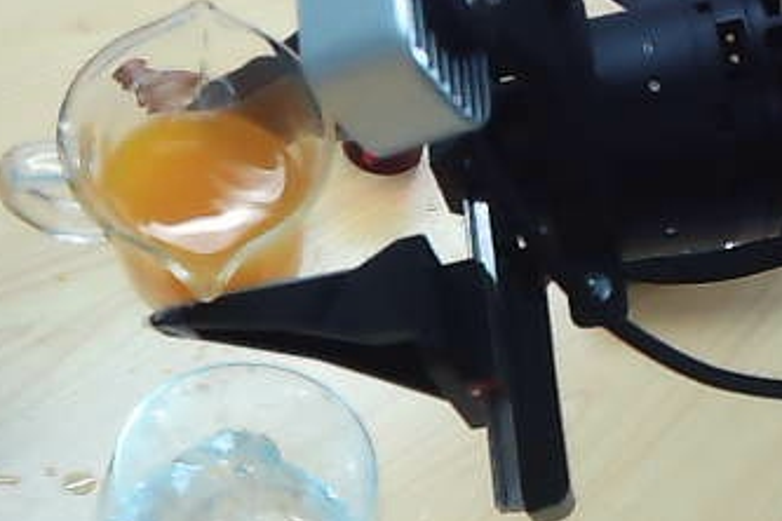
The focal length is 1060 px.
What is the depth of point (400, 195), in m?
0.629
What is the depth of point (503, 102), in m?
0.201
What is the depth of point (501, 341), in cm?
23.2
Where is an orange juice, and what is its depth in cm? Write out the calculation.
Position in the image: (200, 184)
Endpoints: (121, 220), (311, 174)
Size in the image = sqrt((311 - 121)**2 + (220 - 174)**2) = 195 px
True size ~ 4.3 cm
Depth = focal length * true size / size in the image = 1060 * 4.3 / 195 = 23.4 cm
